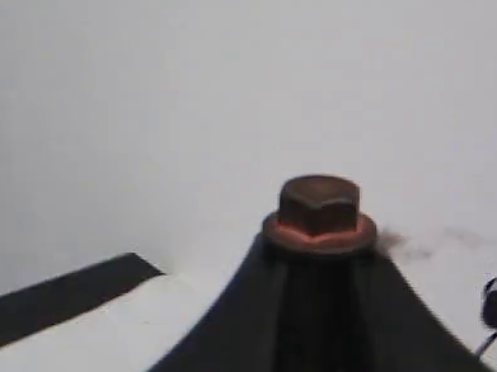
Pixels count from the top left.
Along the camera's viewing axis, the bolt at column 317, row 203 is 10.2 centimeters out.
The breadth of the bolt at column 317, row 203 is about 1.3 centimeters.
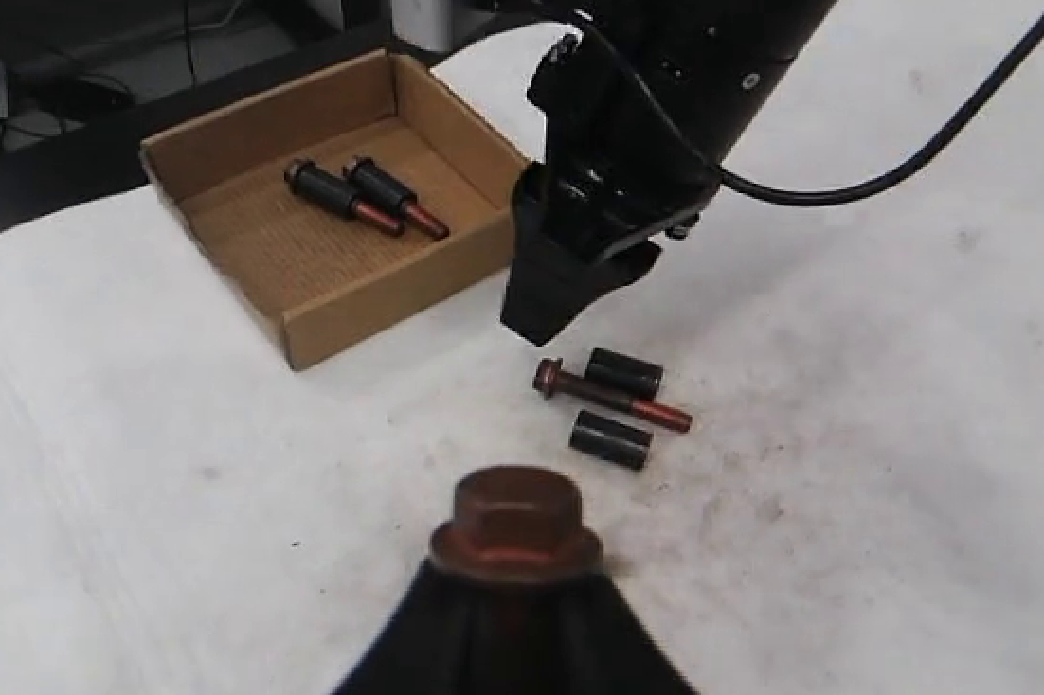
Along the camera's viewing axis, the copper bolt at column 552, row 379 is 43.1 centimeters out.
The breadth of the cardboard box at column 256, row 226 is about 16.3 centimeters.
